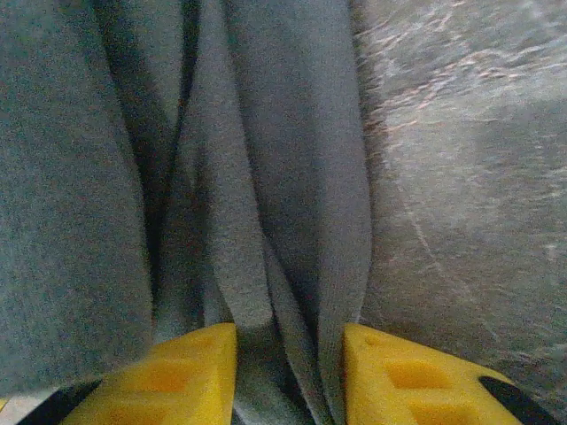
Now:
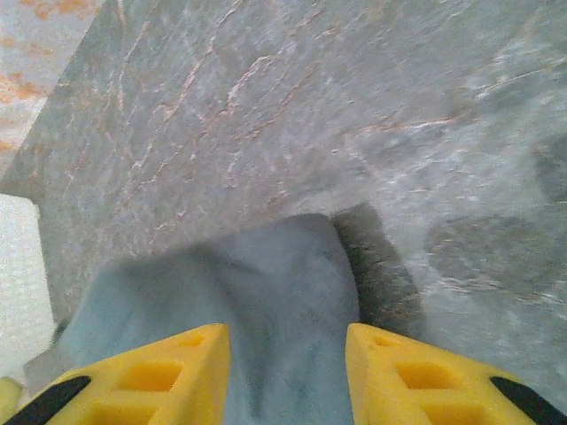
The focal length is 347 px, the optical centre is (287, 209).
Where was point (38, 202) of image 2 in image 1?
out of view
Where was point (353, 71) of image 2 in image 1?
out of view
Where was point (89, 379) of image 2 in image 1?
on the gripper
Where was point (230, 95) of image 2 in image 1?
out of view
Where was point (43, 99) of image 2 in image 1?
out of view
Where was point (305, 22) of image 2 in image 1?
out of view
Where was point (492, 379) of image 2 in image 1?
on the gripper
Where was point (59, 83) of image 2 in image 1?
out of view
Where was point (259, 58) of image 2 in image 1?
out of view
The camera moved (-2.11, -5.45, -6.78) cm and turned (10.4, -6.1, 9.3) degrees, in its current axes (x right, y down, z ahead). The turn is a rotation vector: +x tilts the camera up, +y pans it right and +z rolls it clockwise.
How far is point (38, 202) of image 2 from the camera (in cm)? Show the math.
Same point in image 1: out of view, so can't triangulate
Estimated depth ≈ 44.4 cm
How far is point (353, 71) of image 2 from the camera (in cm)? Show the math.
Same point in image 1: out of view, so can't triangulate
Estimated depth ≈ 15.8 cm
